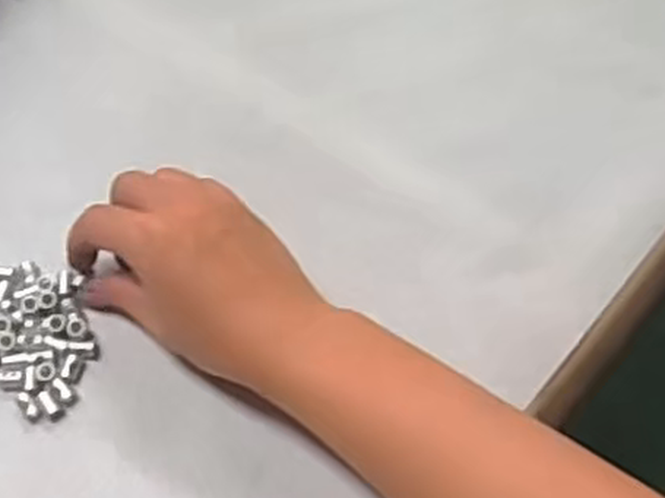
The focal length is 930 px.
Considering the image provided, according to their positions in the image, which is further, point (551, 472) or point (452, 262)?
point (452, 262)

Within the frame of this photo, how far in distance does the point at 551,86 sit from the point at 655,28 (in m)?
0.067

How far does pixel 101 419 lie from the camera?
422mm

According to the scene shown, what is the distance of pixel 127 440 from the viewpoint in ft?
1.378

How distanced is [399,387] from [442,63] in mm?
209

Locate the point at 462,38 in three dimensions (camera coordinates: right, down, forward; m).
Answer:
(0.071, -0.114, 0.507)

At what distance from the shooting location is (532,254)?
0.459 m

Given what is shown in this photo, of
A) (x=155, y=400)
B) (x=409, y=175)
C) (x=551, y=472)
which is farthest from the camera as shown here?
(x=409, y=175)

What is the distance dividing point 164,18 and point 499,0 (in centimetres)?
18.2

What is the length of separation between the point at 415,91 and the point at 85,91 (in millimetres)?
171

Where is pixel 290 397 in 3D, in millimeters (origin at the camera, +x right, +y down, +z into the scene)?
(-17, 60, 371)

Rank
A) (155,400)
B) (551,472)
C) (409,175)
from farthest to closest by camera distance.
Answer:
(409,175) > (155,400) > (551,472)

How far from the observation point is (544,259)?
0.457m

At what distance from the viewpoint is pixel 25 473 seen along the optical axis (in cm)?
41.0

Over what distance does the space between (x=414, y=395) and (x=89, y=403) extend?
15.6 centimetres

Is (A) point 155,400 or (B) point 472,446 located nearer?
(B) point 472,446

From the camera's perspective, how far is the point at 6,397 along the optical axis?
0.421 metres

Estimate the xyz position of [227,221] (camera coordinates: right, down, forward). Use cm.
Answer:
(-4.5, -1.2, 39.7)

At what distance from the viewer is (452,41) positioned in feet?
1.661

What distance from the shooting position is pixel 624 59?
498mm

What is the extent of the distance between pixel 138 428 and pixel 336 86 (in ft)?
0.672

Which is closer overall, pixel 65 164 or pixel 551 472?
pixel 551 472

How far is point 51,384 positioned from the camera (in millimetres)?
421
